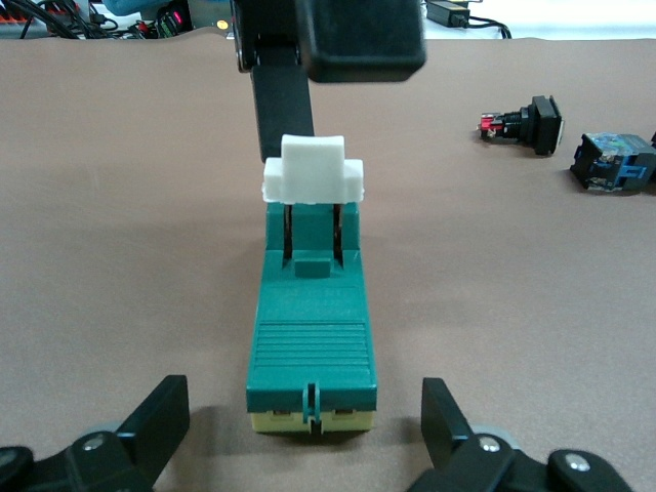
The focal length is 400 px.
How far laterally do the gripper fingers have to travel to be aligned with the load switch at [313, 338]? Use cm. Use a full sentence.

With respect to the gripper tips, the lateral displacement of the load switch at [313, 338] is 0.4 cm right.

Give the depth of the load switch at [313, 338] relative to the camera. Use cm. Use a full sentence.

The estimated depth of the load switch at [313, 338] from the camera is 14.1 cm.

